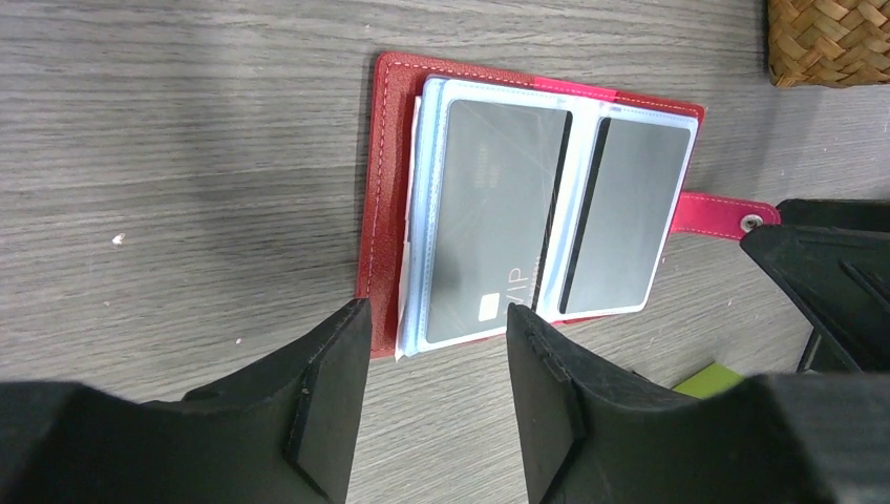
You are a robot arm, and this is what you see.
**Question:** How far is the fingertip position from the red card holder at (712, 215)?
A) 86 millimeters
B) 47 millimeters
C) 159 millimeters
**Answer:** C

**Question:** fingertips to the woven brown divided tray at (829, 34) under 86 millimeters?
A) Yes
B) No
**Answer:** B

